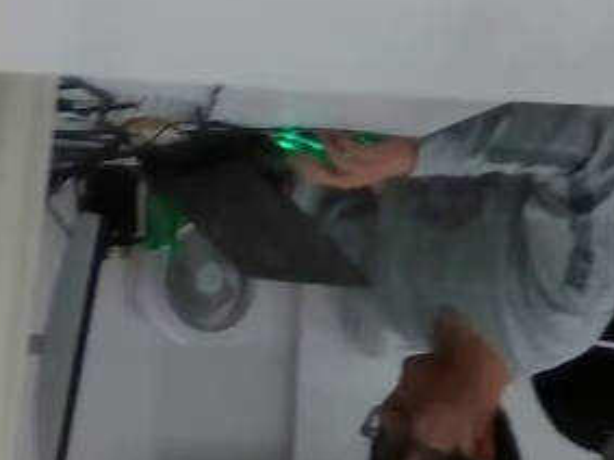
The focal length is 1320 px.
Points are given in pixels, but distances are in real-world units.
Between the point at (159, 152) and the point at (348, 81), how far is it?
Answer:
1152 mm.
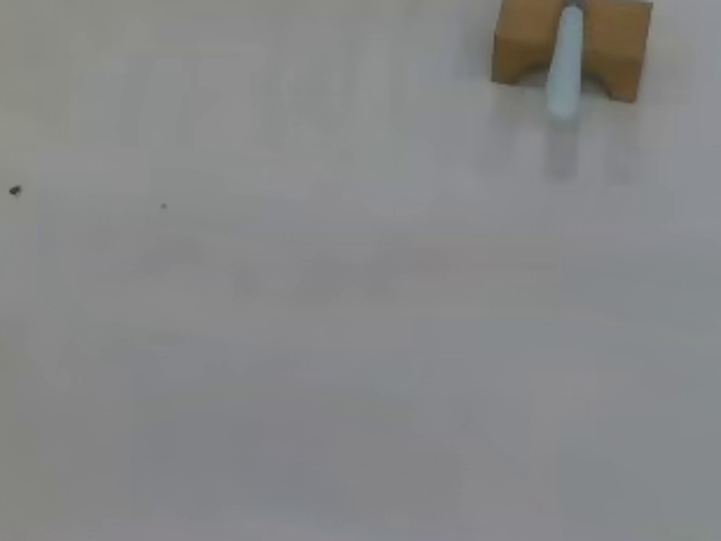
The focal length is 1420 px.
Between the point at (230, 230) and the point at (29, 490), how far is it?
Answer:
124 mm.
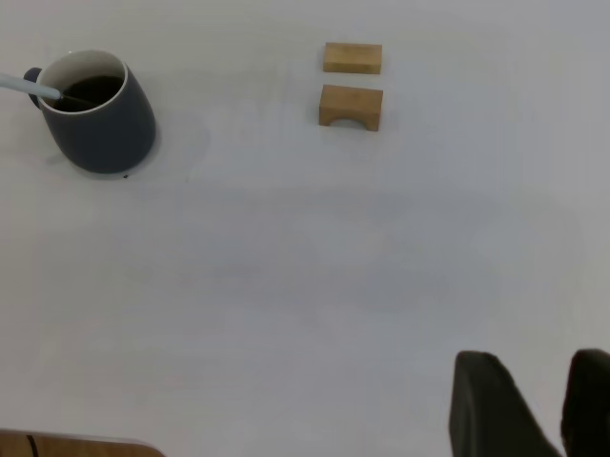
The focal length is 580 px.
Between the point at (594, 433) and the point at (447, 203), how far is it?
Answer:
428 mm.
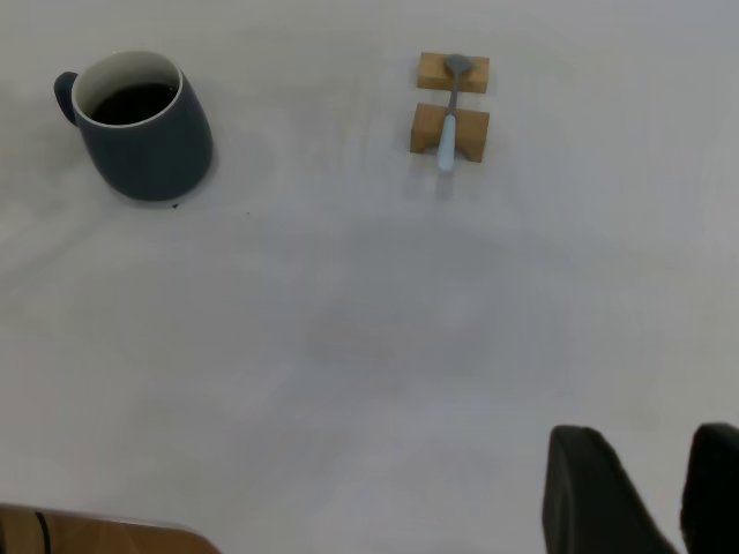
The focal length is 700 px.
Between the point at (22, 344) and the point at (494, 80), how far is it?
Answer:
430 mm.
